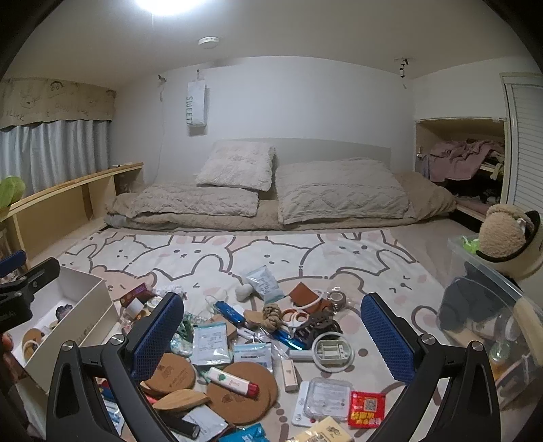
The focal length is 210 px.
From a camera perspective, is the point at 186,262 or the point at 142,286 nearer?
the point at 142,286

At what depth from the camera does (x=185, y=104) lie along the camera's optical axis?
1.07 m

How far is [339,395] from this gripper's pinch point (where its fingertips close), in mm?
254

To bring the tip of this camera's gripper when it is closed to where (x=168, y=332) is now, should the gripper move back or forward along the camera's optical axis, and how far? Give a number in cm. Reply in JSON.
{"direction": "back", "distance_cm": 4.5}

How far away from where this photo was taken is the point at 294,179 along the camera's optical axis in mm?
1035

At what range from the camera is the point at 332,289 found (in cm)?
51.1

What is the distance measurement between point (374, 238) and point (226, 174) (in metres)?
0.75

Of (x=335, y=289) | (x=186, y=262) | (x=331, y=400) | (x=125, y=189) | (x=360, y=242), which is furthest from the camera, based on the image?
(x=125, y=189)

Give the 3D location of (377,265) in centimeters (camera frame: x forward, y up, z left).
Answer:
(60.4, -10.0, -32.9)

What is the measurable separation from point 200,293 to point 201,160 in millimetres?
1001

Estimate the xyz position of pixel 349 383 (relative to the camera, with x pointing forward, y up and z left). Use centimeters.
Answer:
(25.6, -23.6, -12.0)

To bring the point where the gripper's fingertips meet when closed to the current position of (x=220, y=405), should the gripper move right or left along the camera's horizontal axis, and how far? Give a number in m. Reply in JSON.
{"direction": "left", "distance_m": 0.080}

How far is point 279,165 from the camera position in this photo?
4.113 ft

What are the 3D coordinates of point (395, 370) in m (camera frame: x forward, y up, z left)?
(0.064, -0.058, -0.052)

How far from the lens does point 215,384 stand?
0.830 ft

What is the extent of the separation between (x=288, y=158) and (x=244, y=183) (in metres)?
0.39

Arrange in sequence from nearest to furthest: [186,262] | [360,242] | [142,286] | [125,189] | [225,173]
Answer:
[142,286]
[186,262]
[360,242]
[225,173]
[125,189]

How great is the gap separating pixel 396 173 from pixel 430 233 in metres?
0.64

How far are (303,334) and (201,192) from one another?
0.83m

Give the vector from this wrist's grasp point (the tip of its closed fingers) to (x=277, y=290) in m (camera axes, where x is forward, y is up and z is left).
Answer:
(0.379, -0.103, -0.009)

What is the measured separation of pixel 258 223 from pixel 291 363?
0.67 m

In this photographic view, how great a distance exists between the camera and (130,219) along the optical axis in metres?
0.87

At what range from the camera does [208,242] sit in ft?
2.58

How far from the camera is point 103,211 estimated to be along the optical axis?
0.96 metres

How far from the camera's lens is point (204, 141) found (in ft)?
3.88

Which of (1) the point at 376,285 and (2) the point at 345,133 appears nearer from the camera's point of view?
(1) the point at 376,285
